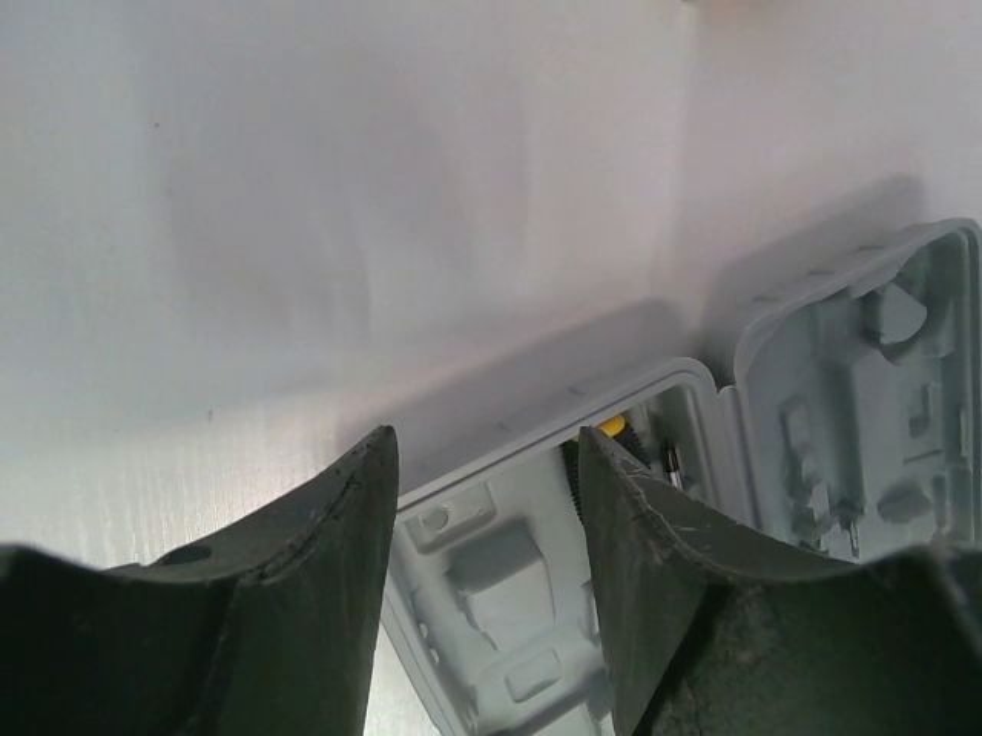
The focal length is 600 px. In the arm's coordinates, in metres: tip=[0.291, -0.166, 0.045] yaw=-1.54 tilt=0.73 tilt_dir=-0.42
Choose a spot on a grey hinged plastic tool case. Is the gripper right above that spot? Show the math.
Grey hinged plastic tool case: pixel (837, 436)
Where the gripper would land: (444, 404)
Error right in the picture ≈ 0.162 m
Error up in the picture ≈ -0.030 m
Picture right, in the arm's axes = (cos(yaw), sin(yaw)) = (cos(-1.54), sin(-1.54)) = (0.031, -1.000)
Picture up, in the arm's axes = (-sin(yaw), cos(yaw)) = (1.000, 0.031)
Move = error right × picture right + error up × picture up = 0.162 × (0.031, -1.000) + (-0.030) × (1.000, 0.031) = (-0.025, -0.163) m
New position = tip + move = (0.291, -0.166) + (-0.025, -0.163) = (0.266, -0.329) m
Distance to move = √((-0.025)² + (-0.163)²) = 0.165 m
Lined up (within 0.02 m)? 0.165 ≥ 0.02, so no
